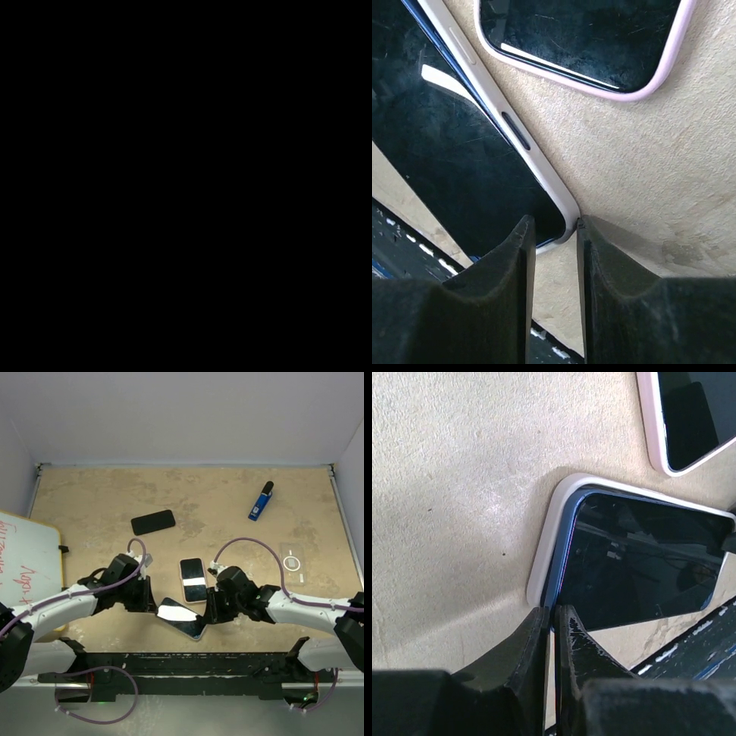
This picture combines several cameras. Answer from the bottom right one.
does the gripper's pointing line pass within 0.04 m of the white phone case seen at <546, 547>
Yes
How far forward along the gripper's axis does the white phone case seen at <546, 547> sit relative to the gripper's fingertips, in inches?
1.0 in
